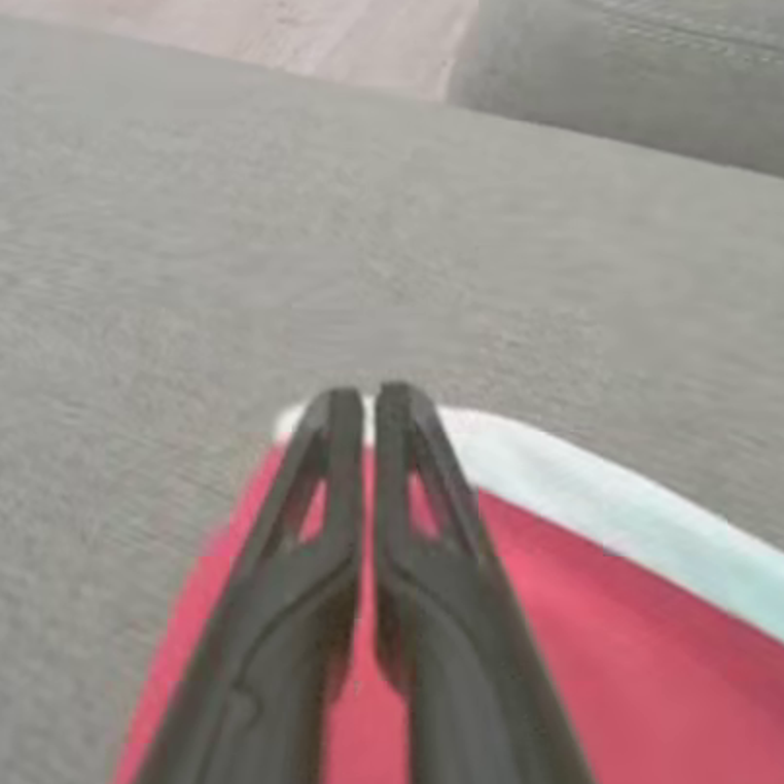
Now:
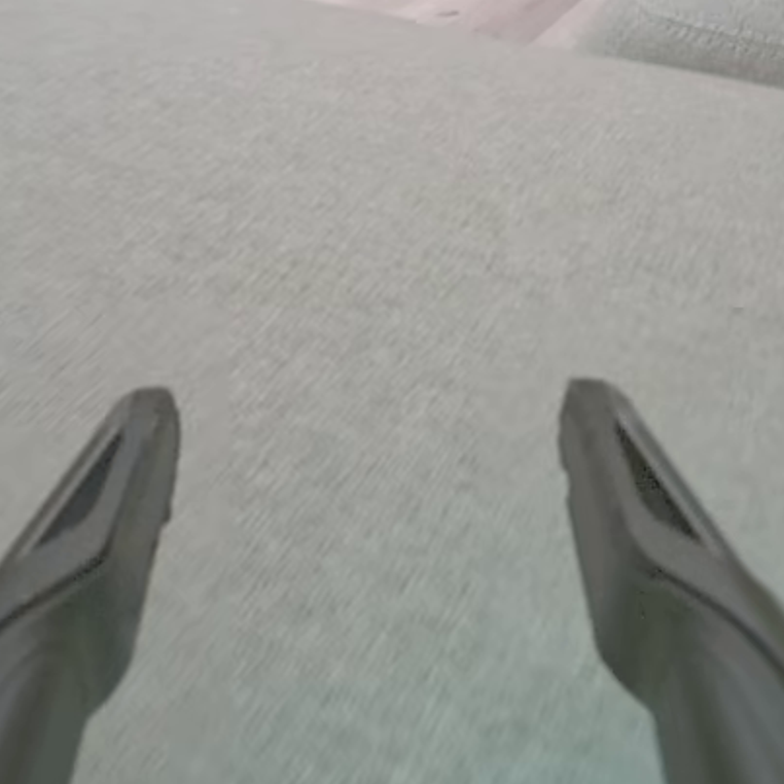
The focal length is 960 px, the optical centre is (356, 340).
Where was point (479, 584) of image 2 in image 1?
out of view
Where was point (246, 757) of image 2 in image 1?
out of view
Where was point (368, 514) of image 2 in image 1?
out of view
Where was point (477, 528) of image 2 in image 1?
out of view
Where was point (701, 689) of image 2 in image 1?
on the gripper
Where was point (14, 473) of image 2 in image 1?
out of view
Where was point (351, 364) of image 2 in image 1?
out of view
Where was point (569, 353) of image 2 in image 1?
out of view
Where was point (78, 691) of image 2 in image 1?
on the gripper
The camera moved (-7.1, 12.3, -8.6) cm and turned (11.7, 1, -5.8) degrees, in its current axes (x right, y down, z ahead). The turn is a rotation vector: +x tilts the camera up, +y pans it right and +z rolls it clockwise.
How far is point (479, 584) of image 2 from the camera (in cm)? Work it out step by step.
In image 1: out of view, so can't triangulate
Depth by eye: about 16.2 cm
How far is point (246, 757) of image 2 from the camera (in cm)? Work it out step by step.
In image 1: out of view, so can't triangulate
Depth by eye: about 14.2 cm
